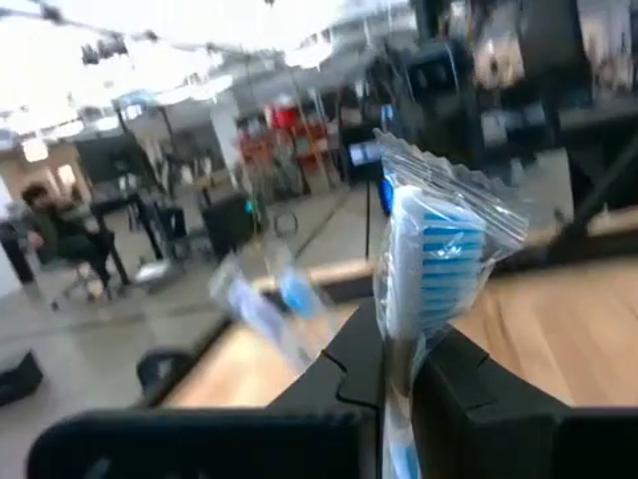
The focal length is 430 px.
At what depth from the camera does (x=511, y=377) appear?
0.213 ft

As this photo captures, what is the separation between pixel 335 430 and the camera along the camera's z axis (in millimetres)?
35

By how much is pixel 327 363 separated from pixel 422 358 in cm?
1.8

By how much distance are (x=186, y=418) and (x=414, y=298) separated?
5.4cm

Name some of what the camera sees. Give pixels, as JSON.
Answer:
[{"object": "wrapped toothbrush", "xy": [435, 253]}]

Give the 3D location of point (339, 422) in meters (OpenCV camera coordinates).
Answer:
(0.002, 0.015, 0.034)

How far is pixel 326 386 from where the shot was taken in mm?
64

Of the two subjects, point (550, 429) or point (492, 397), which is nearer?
point (550, 429)

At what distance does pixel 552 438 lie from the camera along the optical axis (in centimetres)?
3.7

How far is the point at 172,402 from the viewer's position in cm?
57.5

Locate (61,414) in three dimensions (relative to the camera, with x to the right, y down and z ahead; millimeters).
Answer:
(-1387, 947, 2410)

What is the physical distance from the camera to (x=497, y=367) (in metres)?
0.068

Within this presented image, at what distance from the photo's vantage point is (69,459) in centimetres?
3.7

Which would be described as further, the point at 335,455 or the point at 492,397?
the point at 492,397

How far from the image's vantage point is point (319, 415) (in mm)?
35

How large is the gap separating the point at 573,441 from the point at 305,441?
22 mm
